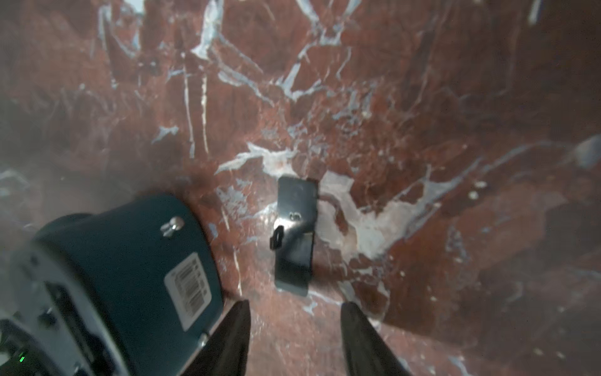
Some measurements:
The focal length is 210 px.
(1) Need the left-right offset of the barcode label at (186, 284) wrt the fingertips. Answer in metres.
Solution: 0.054 meters to the left
(2) How far ahead of your fingertips is the barcode label at (186, 284), counting only the way the gripper faces? Answer in metres.
Solution: about 0.011 meters
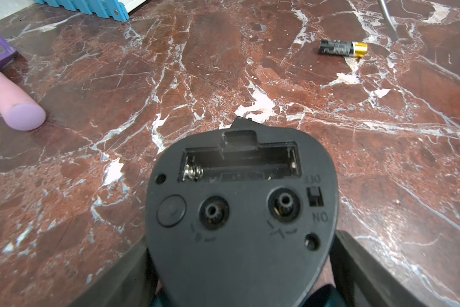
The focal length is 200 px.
(3) Need the left-right offset of the pink handle at (22, 114) wrt the fingertips. Answer in metres.
Solution: 0.195 meters to the left
(4) How far ahead of your fingertips is the battery at (351, 49), counting only the way the gripper faces? Answer in metres.
Solution: about 0.170 meters
